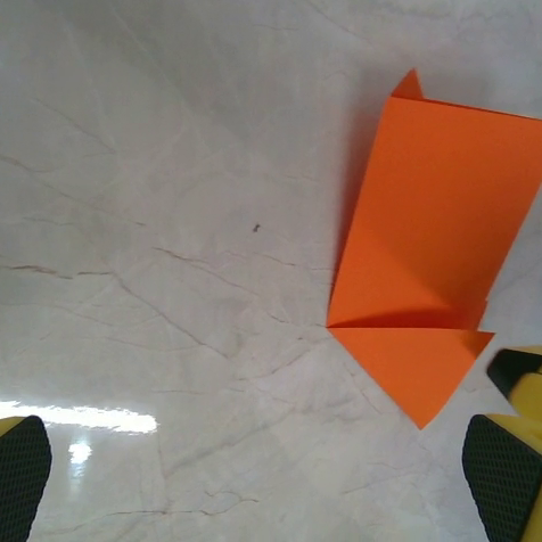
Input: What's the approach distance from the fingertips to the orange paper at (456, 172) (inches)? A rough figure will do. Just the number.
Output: 5
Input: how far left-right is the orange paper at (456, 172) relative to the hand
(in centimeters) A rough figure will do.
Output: 9 right
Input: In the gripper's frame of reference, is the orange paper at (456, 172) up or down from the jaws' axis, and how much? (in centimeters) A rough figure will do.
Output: 3 up
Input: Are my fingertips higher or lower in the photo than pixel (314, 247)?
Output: lower
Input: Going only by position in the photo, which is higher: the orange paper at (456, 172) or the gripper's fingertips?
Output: the orange paper at (456, 172)
